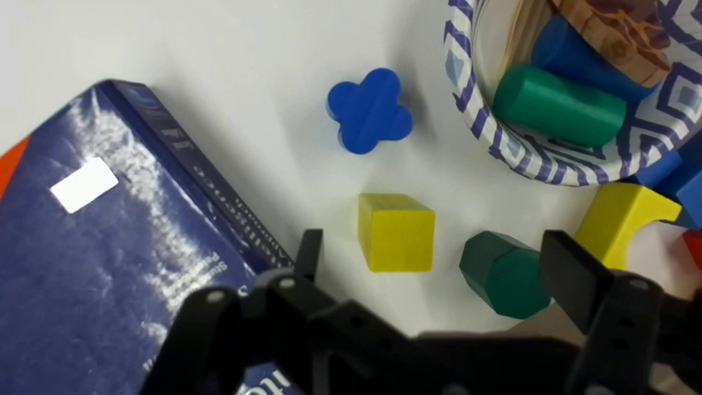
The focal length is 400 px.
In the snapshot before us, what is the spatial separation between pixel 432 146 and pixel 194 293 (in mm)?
174

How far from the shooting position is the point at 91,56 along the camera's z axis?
219 millimetres

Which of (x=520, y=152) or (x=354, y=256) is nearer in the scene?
(x=520, y=152)

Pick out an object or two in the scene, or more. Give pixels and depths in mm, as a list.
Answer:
- green faceted block [516,286]: 216 mm
- smooth yellow block [402,240]: 195 mm
- glossy book [132,252]: 188 mm
- table [263,33]: 226 mm

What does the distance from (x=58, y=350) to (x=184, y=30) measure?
174mm

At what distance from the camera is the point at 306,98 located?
0.767 ft

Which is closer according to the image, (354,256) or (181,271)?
(181,271)

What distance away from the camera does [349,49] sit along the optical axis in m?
0.232

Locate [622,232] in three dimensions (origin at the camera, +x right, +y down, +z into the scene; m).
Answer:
(0.153, 0.019, 0.230)

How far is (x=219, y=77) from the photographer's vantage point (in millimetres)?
227

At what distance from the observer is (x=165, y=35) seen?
0.726ft

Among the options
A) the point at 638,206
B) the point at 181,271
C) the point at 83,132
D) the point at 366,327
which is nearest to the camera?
the point at 366,327

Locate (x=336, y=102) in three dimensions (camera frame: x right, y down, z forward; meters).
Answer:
(-0.009, -0.048, 0.200)

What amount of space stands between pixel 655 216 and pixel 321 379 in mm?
226

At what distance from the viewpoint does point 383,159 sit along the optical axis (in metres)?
0.244

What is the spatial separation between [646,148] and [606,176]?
0.027 metres

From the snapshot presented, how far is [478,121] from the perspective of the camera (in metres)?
0.207

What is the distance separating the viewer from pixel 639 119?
0.760 ft
